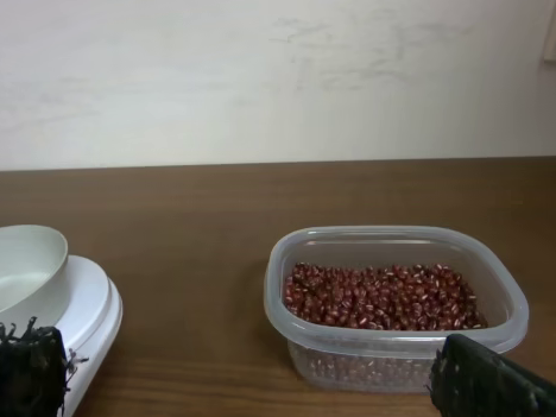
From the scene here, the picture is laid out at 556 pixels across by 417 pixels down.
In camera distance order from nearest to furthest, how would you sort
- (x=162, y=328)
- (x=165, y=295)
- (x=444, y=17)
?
(x=162, y=328) < (x=165, y=295) < (x=444, y=17)

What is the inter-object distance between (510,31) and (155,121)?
517 mm

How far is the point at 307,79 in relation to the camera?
0.56 metres

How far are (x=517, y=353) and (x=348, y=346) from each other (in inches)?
6.31

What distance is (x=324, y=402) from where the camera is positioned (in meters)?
0.27

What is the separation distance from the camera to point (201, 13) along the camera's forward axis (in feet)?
1.73

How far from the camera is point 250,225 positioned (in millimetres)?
467

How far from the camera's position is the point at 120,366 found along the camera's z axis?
292 millimetres

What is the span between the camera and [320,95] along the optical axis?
1.886 feet

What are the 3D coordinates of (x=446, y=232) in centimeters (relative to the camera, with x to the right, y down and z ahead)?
(13.0, 1.9, 30.7)

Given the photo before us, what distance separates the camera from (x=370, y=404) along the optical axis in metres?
0.26

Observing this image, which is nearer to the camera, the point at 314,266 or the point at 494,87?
the point at 314,266

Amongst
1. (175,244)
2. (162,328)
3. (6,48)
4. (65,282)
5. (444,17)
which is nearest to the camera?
(65,282)

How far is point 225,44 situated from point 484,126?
399 mm

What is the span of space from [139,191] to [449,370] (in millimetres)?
530

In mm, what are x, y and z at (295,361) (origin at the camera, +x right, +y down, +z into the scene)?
(12, 108, 271)

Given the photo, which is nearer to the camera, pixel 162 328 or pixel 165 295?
pixel 162 328

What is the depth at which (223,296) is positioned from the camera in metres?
0.36

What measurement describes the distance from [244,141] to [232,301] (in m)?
0.32

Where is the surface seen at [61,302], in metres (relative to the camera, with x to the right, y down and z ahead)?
(-0.163, 0.071, 0.279)

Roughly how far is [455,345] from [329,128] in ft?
1.75

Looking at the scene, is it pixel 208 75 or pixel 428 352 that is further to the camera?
pixel 208 75

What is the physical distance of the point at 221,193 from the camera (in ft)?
1.79
